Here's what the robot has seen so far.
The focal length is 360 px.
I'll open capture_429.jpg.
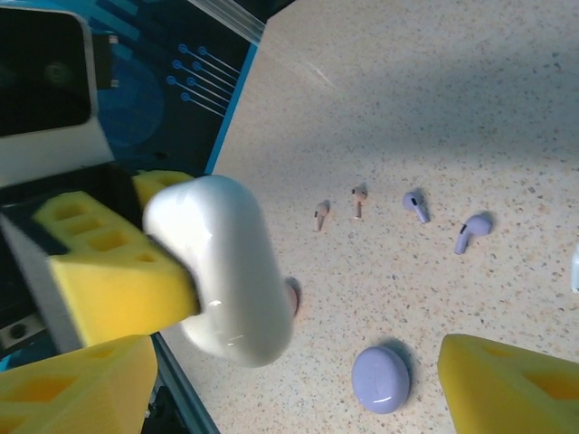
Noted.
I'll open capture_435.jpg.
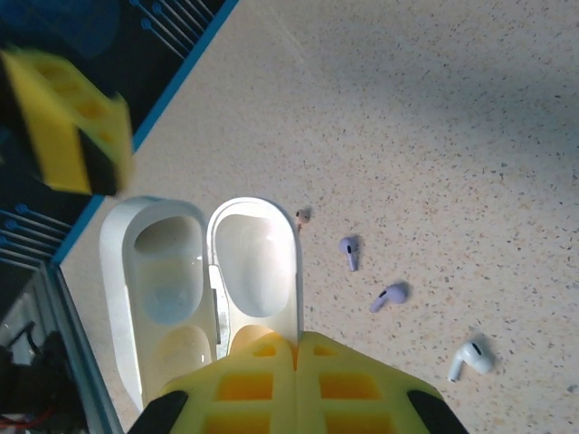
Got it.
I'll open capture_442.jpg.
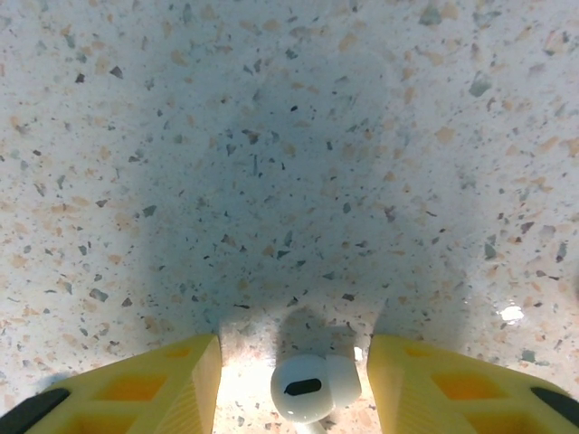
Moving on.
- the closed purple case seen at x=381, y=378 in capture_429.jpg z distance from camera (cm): 26.7
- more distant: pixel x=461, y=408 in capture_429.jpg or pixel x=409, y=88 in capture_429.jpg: pixel x=409, y=88 in capture_429.jpg
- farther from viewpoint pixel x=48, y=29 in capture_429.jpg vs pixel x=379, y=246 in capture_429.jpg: pixel x=379, y=246 in capture_429.jpg
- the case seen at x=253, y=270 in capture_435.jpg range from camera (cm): 8.5
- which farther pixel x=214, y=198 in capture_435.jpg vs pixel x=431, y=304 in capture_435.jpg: pixel x=214, y=198 in capture_435.jpg
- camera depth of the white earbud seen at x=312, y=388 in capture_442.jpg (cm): 8.1
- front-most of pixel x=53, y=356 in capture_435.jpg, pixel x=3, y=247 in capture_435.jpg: pixel x=53, y=356 in capture_435.jpg
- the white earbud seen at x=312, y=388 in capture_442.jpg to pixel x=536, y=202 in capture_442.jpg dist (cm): 6.6
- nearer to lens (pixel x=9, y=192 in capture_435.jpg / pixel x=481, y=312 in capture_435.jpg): pixel x=481, y=312 in capture_435.jpg
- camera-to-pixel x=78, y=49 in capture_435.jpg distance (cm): 63.0
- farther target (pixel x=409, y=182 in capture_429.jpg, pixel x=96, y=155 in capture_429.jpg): pixel x=409, y=182 in capture_429.jpg
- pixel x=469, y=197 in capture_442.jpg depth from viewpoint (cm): 7.9
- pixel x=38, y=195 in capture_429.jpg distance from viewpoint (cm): 13.5
